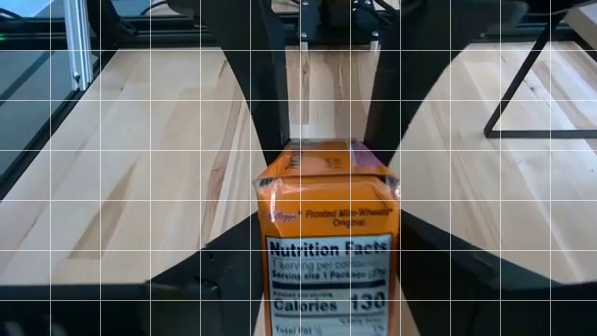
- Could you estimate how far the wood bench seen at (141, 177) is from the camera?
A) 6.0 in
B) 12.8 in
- B) 12.8 in
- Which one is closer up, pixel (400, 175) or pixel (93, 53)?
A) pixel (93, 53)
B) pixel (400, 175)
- B) pixel (400, 175)
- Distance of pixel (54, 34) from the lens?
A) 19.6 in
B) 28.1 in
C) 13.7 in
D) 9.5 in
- A) 19.6 in
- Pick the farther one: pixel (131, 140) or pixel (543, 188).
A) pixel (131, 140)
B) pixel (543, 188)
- A) pixel (131, 140)
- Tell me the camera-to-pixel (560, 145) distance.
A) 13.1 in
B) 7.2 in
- A) 13.1 in
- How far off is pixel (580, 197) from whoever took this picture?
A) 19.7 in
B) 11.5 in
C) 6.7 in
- B) 11.5 in
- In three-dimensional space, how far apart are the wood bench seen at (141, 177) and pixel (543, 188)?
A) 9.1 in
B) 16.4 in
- B) 16.4 in
